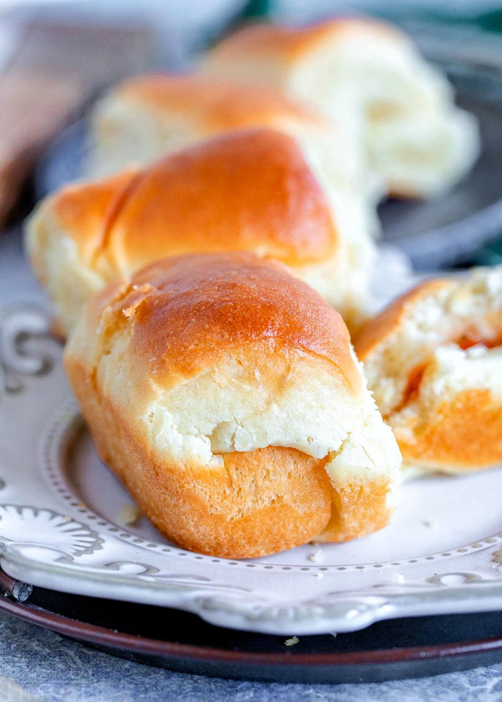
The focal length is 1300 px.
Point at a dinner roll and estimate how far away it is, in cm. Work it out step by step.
Position in the image: (204, 219)
Edges: (26, 230), (358, 210)
Size in the image = sqrt((358 - 26)^2 + (230 - 210)^2) = 333 px
Real size: about 7.0 cm
Distance = focal length * real size / size in the image = 1300 * 7.0 / 333 = 27.3 cm
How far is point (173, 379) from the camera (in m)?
0.214
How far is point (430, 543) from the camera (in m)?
0.227
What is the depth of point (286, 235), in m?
0.267
